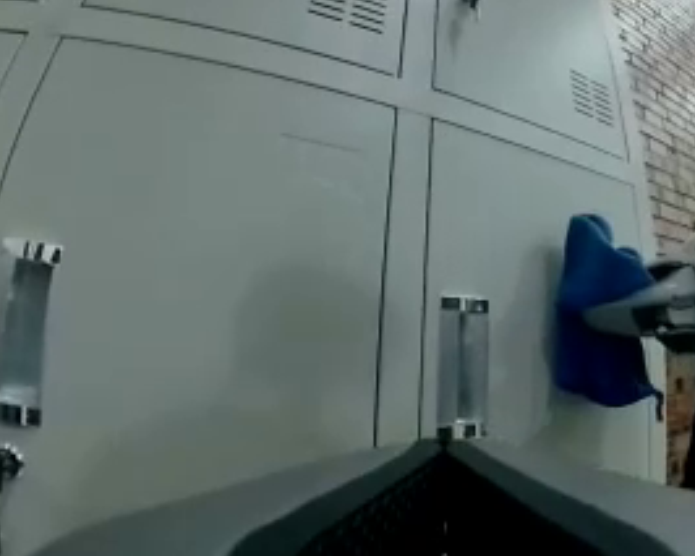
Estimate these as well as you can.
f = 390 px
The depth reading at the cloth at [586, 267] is 27 centimetres.
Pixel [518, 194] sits 32 centimetres from the camera.
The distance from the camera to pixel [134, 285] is 24 centimetres.
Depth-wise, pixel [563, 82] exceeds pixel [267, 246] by 10 centimetres.
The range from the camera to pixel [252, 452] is 24 centimetres.
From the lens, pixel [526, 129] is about 33 centimetres away.
